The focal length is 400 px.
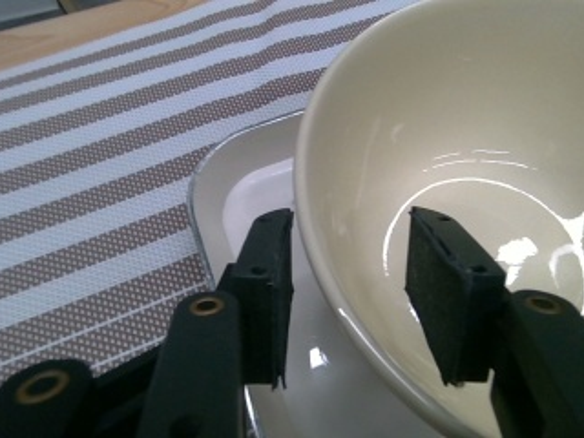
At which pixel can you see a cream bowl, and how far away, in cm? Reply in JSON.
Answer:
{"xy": [488, 117], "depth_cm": 12.5}

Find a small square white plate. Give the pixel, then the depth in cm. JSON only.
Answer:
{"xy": [225, 183], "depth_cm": 15.5}

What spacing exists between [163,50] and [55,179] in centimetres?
8.4

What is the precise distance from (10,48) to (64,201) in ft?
0.44

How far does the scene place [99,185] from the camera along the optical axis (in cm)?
16.5

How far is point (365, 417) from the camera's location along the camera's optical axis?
119 mm

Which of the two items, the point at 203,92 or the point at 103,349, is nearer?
the point at 103,349

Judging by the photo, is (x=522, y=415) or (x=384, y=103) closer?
(x=522, y=415)

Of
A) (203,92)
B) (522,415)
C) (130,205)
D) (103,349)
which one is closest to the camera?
(522,415)

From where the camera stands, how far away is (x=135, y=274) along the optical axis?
0.15m

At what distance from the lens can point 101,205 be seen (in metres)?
0.16

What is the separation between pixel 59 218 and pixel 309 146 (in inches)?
4.77

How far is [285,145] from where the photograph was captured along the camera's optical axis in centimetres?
16.3

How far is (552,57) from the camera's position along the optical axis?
0.367 feet

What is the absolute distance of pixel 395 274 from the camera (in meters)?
0.13

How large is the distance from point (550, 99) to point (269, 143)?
0.323ft

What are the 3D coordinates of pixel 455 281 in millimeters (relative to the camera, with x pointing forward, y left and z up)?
(67, -28, -11)

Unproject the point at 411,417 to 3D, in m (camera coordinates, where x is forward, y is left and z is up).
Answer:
(0.118, -0.036, -0.060)

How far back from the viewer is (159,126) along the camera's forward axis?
0.580ft
